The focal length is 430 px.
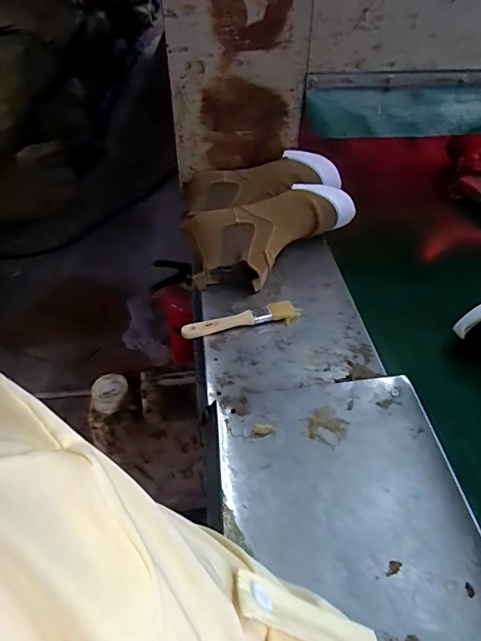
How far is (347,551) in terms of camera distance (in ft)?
1.276

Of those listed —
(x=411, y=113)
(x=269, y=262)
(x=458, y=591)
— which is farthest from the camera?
(x=411, y=113)

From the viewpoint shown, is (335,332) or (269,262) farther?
(269,262)

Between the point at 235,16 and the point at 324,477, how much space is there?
72.0 centimetres

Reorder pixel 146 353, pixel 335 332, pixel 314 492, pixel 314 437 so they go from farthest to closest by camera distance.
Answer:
pixel 146 353, pixel 335 332, pixel 314 437, pixel 314 492

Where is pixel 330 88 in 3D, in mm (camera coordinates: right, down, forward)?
(166, -427, 798)

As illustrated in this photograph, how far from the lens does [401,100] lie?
806 millimetres

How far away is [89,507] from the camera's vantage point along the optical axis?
0.132 meters

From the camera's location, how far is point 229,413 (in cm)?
50.0

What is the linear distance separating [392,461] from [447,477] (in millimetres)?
52

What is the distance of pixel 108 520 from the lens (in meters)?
0.134

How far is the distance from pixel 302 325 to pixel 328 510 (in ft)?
0.924

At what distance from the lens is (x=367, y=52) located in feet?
2.510

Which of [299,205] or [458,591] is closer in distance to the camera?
[458,591]

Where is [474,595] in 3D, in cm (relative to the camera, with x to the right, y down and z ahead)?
(19.0, 22.3, 35.2)

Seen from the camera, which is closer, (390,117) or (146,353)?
(390,117)

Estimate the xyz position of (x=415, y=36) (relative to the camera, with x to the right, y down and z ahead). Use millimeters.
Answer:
(303, -491, 751)

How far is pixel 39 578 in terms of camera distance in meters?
0.116

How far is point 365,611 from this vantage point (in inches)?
13.99

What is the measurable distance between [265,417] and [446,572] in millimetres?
220

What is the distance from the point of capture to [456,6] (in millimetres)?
736

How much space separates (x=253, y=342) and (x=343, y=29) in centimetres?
56.7

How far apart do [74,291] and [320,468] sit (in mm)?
1477
